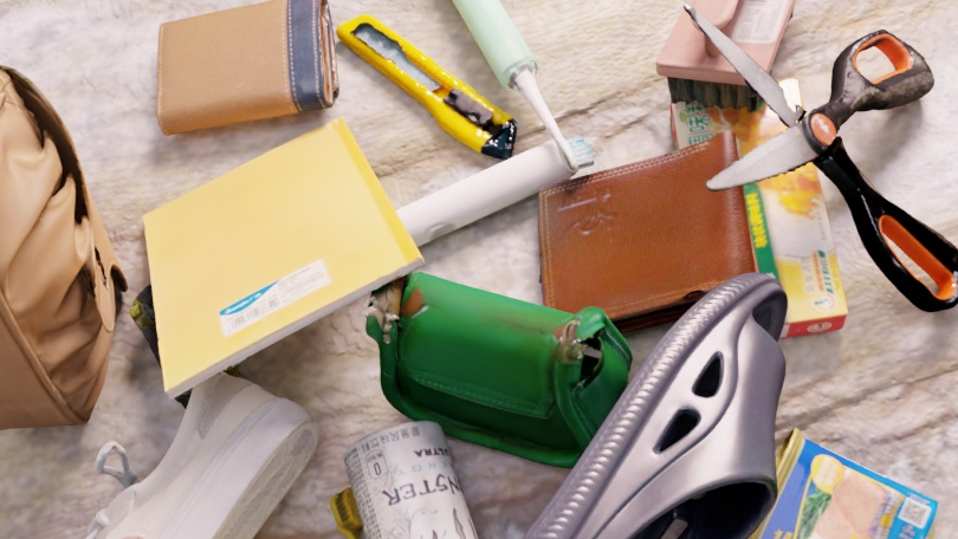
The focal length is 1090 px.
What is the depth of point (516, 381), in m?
0.545
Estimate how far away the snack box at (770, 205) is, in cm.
63.8
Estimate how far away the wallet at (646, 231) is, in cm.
62.1
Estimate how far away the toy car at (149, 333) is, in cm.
64.9
